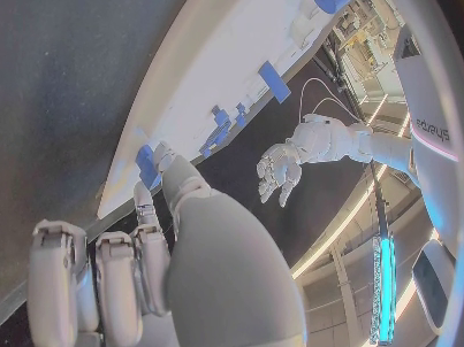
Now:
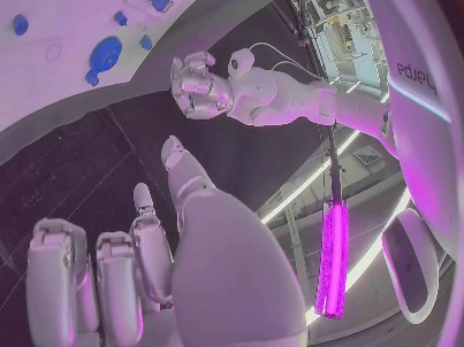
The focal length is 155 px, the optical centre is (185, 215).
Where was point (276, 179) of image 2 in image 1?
[324, 219]
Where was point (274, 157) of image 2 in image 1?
[320, 198]
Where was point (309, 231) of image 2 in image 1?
[355, 266]
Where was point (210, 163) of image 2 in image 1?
[262, 211]
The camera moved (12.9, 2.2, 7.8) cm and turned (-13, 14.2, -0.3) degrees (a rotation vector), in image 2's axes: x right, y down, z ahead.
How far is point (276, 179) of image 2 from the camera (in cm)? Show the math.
In image 1: (324, 219)
Lens distortion: too large to triangulate
Depth by eye ≈ 126.6 cm
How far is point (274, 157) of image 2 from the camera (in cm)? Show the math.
In image 1: (320, 198)
Lens distortion: too large to triangulate
Depth by eye ≈ 118.0 cm
